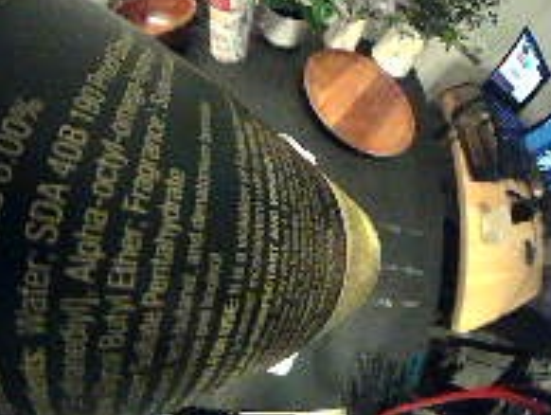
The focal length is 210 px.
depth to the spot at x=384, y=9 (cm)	30
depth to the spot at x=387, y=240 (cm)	38
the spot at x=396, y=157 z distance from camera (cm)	42
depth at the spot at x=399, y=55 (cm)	37
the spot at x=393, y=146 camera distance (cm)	38
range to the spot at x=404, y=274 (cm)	38
